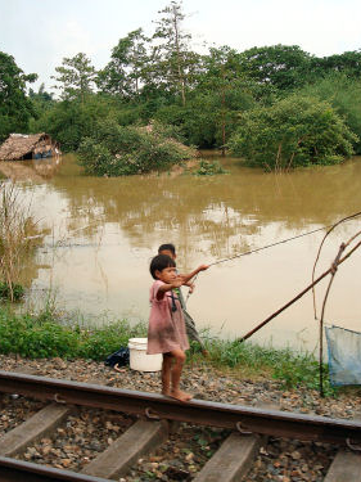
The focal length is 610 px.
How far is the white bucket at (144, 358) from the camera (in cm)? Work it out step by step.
Opposite edges: (129, 356), (162, 356)
Real size ≈ 29.4 cm
Apparent size = 162 - 129 = 33 px
Depth = focal length * real size / apparent size = 610 * 29.4 / 33 = 543.5 cm
